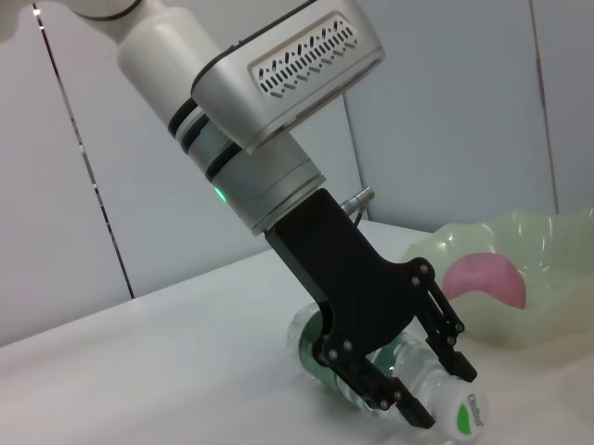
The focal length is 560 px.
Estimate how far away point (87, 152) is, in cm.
76.9
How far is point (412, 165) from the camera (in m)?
0.83
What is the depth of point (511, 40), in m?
0.59
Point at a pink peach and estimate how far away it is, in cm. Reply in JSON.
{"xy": [482, 279], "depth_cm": 46.5}
